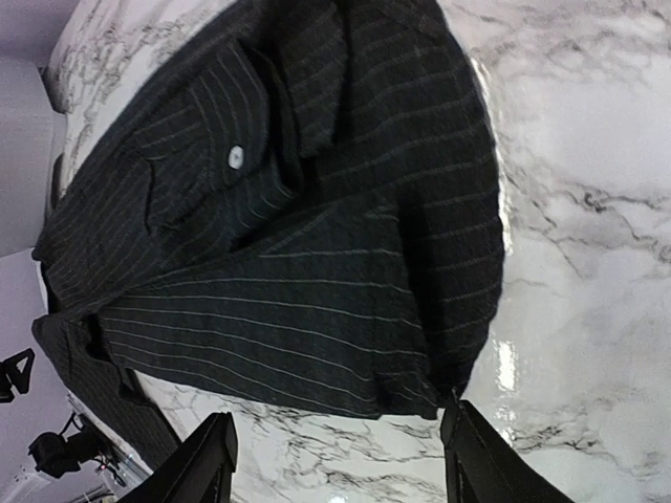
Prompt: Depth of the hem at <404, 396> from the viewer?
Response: approximately 13.6 centimeters

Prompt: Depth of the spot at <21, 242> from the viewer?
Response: approximately 41.8 centimeters

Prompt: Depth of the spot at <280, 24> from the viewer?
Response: approximately 14.5 centimeters

